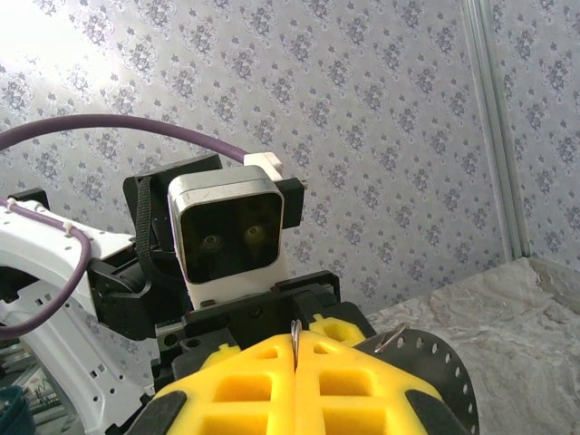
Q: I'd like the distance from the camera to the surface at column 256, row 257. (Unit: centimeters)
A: 16.0 cm
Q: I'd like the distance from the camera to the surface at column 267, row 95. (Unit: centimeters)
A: 68.6 cm
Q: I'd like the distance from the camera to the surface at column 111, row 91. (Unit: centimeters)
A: 64.6 cm
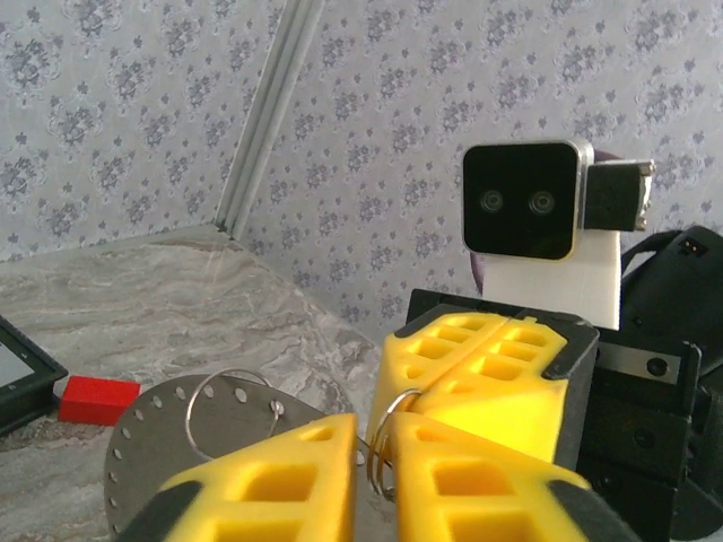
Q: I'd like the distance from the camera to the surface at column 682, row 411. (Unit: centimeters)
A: 13.9 cm
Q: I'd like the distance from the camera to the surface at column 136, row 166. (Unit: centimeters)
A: 63.5 cm
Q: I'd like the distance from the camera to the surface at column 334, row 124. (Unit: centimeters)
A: 74.9 cm
